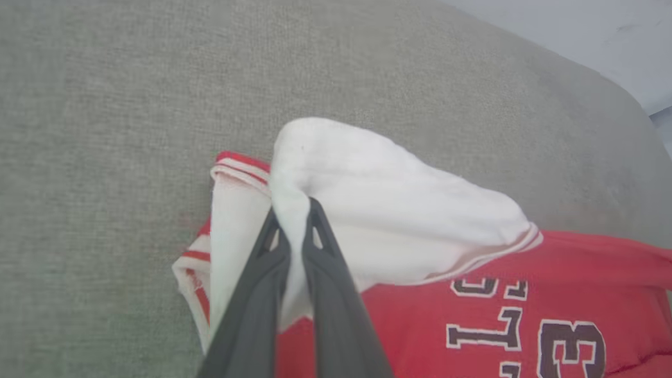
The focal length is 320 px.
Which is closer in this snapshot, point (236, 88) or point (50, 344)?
point (50, 344)

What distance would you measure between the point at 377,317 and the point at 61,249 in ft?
0.51

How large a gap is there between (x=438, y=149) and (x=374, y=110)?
5.7 cm

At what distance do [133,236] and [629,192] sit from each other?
48.0 cm

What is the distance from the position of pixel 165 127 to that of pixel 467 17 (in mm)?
350

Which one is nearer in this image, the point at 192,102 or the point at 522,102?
the point at 192,102

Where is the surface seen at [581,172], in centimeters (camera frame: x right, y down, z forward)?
(24.3, -1.6, 32.4)

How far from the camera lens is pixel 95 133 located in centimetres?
14.2

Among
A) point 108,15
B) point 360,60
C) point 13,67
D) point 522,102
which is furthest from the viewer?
point 522,102

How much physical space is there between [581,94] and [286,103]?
40.4 cm

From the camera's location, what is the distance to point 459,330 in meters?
0.20

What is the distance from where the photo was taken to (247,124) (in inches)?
7.10

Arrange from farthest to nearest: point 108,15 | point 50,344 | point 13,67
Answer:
point 108,15, point 13,67, point 50,344

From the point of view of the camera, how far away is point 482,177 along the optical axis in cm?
25.3

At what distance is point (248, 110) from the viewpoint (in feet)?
0.60

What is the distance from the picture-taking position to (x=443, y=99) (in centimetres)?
27.0

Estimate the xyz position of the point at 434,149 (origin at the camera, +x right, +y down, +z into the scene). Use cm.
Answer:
(7.3, -3.0, 24.1)

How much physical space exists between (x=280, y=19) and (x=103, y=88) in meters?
0.13

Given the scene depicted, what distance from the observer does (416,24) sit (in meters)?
0.30

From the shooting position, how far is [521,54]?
1.232ft

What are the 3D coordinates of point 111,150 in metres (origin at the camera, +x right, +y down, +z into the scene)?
(-0.109, -0.019, 0.143)

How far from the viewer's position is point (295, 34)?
0.23 metres
